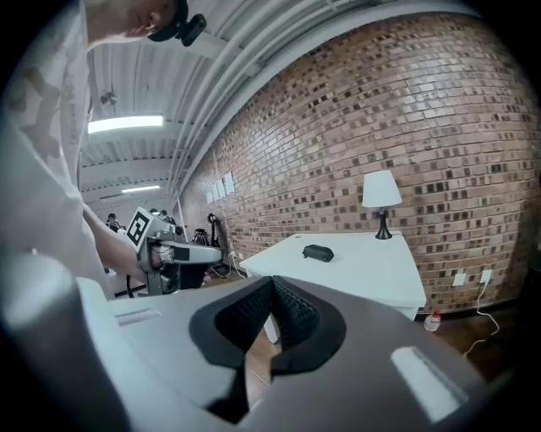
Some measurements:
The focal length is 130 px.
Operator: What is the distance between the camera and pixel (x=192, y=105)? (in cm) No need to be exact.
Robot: Estimated at 122 cm.
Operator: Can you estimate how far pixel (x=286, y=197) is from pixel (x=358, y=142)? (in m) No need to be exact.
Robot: My estimate is 0.71 m.
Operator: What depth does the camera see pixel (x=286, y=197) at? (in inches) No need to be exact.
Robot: Maybe 45 in.
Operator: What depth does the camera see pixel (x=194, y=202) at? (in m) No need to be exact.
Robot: 3.32 m, roughly.
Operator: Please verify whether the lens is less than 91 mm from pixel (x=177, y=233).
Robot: No.
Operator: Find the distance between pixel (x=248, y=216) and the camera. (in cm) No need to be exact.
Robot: Looks like 159 cm.
